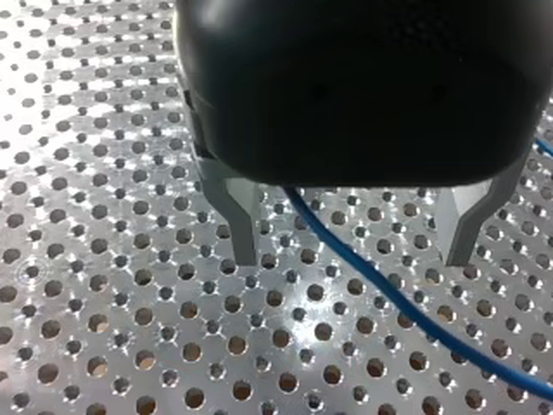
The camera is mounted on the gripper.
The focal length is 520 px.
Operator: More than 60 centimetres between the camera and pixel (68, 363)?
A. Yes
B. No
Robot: B. No
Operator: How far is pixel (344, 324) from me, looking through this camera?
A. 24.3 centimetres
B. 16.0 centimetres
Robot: A. 24.3 centimetres
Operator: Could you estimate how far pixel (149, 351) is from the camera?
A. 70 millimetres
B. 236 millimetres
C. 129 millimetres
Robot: B. 236 millimetres
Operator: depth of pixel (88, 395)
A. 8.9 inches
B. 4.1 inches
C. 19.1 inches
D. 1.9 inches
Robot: A. 8.9 inches
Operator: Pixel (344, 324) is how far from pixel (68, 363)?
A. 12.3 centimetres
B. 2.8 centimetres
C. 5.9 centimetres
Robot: A. 12.3 centimetres
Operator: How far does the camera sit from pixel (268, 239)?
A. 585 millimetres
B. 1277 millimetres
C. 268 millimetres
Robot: C. 268 millimetres
